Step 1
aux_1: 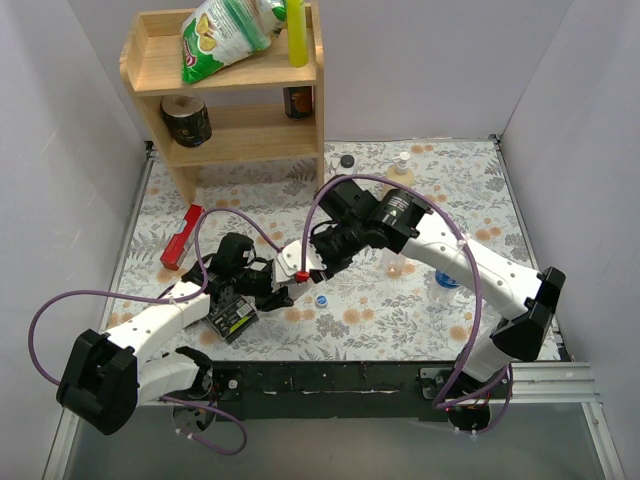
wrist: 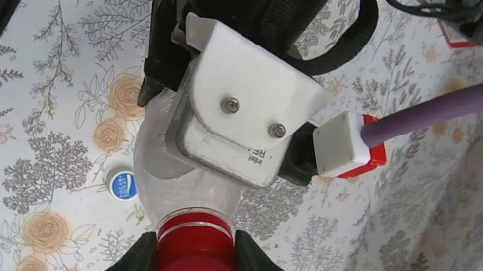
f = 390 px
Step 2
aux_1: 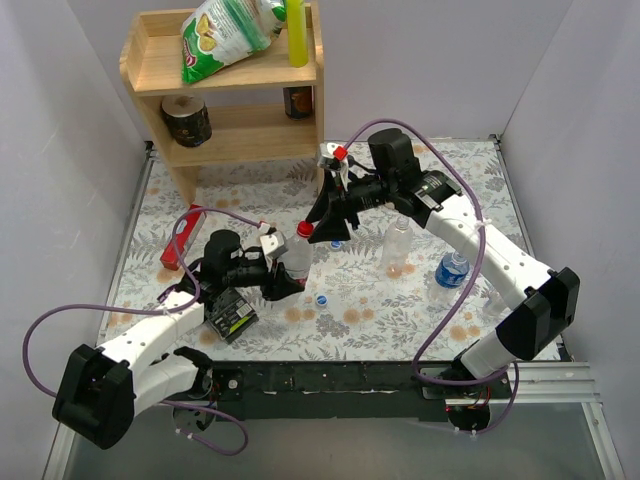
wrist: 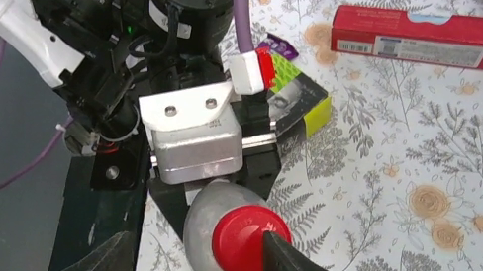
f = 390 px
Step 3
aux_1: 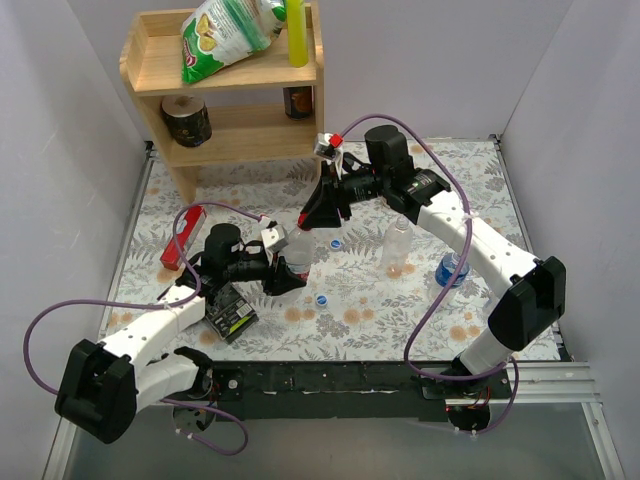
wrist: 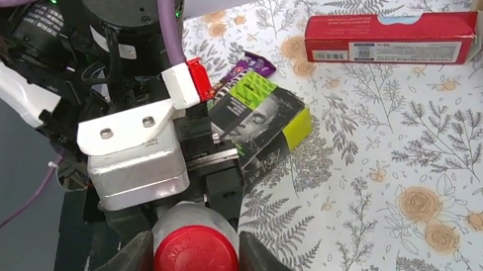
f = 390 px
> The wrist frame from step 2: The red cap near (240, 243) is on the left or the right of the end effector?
Right, as far as I can tell.
